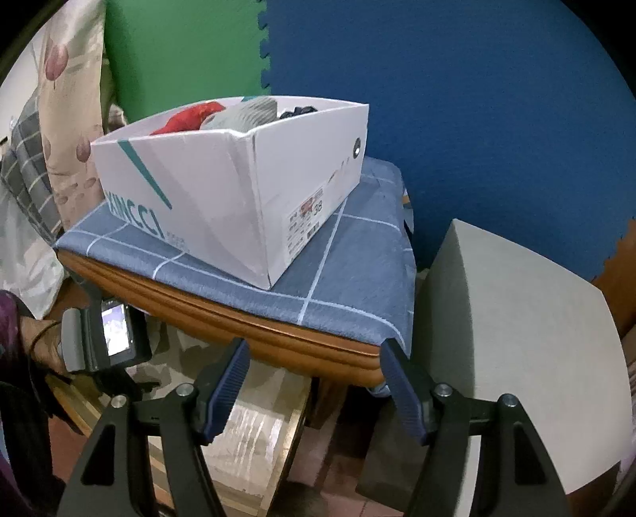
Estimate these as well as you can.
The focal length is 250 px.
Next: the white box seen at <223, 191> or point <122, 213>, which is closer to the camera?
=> The white box seen at <223, 191>.
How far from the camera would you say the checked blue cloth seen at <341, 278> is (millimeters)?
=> Approximately 190 millimeters.
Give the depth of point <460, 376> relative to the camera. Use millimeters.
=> Approximately 187 millimeters.
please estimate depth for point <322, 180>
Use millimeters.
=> Approximately 200 millimeters.
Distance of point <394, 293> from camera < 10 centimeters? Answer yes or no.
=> No.
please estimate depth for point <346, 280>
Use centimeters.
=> Approximately 18.8 centimeters.
